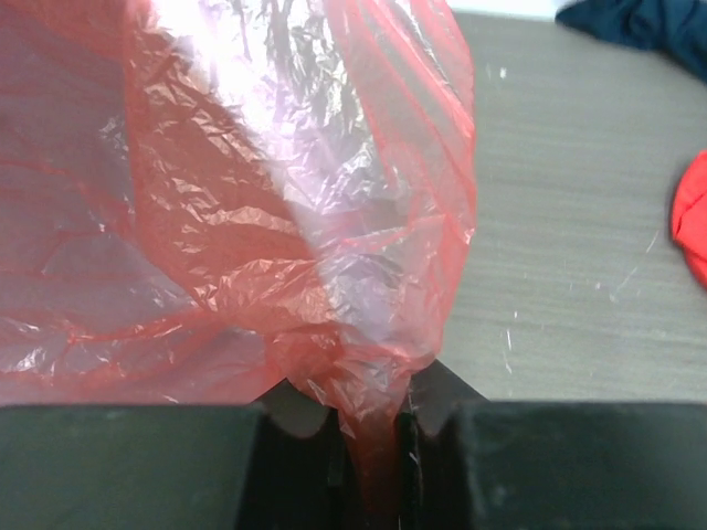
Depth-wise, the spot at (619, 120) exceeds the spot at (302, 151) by 419 millimetres.
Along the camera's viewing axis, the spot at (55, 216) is 234 millimetres out.
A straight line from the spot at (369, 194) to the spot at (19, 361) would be 202 millimetres long.
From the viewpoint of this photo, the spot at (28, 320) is 224 millimetres away.
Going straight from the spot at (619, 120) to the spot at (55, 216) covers 545 millimetres.
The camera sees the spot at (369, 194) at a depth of 104 millimetres.
